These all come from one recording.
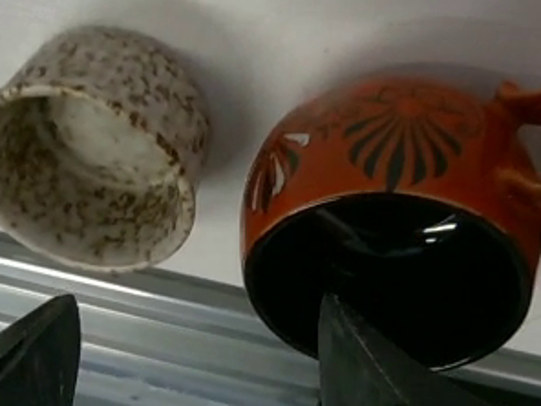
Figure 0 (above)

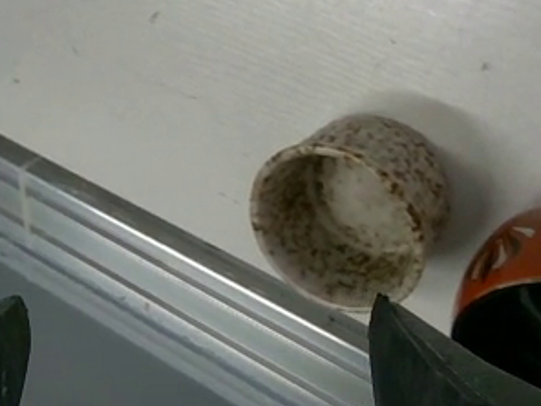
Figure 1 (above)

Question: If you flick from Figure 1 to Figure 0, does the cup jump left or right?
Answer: left

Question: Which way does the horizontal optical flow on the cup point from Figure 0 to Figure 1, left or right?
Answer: right

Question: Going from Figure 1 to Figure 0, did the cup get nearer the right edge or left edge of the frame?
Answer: left edge

